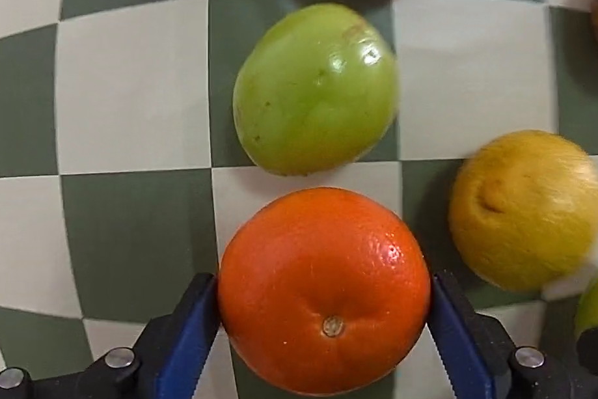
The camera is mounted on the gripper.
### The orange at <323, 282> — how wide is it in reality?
About 5.7 cm.

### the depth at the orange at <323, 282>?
About 9.4 cm.

